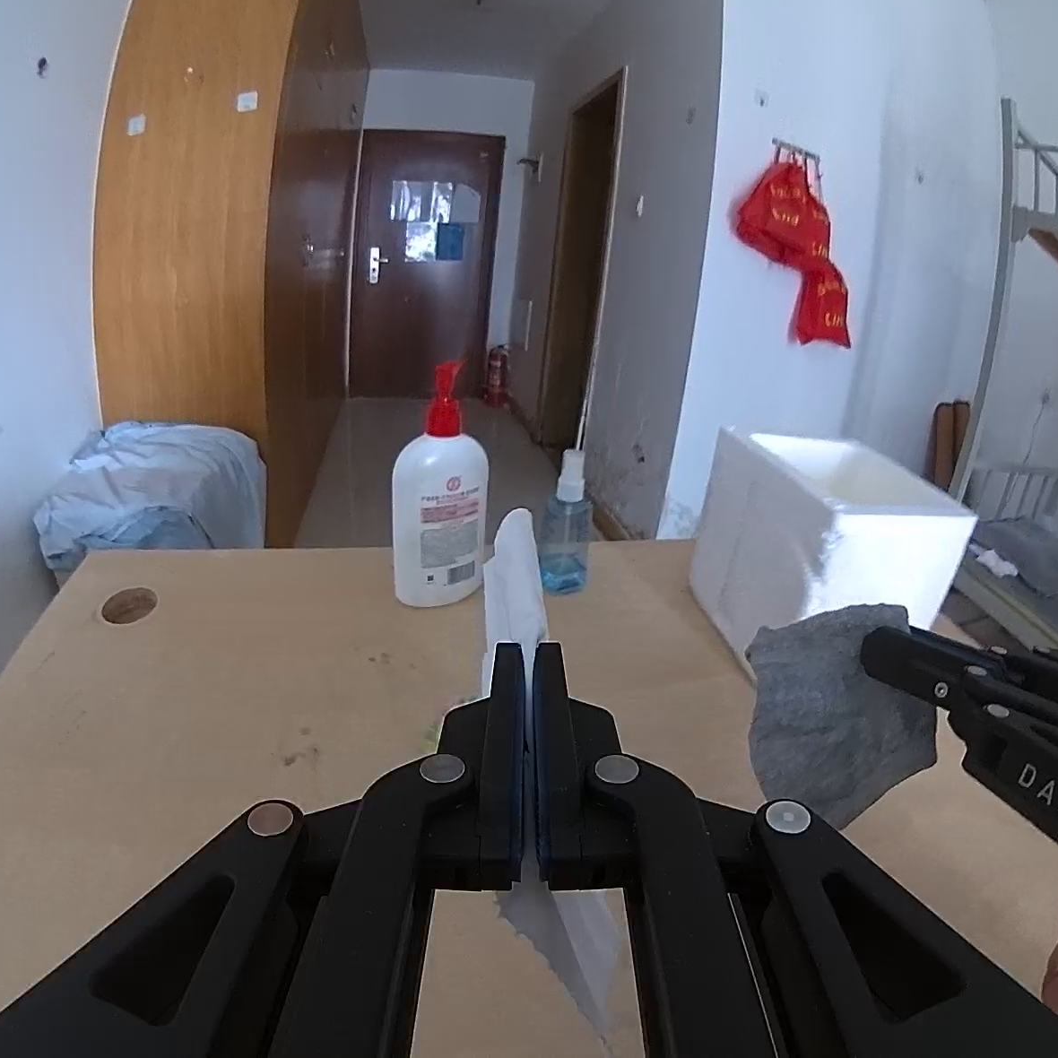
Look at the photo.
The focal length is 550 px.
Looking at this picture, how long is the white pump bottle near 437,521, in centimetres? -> 19.6 centimetres.
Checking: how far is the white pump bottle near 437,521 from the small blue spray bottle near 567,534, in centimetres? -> 11.8 centimetres.
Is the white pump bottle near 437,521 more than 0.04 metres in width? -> Yes.
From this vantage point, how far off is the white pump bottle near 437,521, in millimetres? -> 422 millimetres.
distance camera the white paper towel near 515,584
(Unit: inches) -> 5.6 inches.
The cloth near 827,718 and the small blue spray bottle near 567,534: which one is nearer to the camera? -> The cloth.
